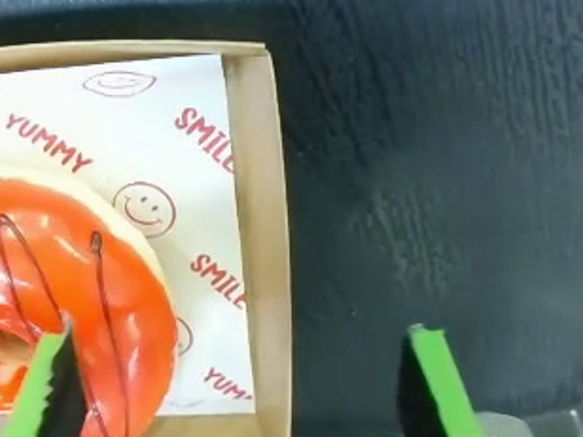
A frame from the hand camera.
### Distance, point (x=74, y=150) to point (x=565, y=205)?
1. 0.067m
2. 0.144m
2. 0.144m

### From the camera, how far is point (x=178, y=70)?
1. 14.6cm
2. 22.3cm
1. 14.6cm

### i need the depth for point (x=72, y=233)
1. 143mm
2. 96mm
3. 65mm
1. 143mm

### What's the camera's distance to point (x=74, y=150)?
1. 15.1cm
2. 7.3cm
1. 15.1cm

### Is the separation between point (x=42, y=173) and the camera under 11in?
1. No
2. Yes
2. Yes

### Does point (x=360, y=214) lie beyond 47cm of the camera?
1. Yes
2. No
2. No

